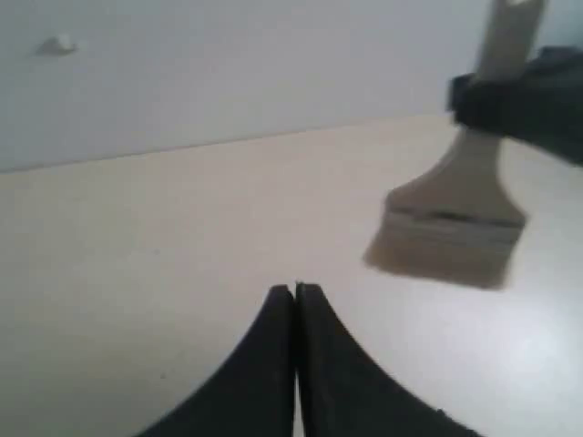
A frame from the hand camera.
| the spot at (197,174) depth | 19 inches |
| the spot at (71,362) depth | 12 inches |
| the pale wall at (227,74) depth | 17 inches |
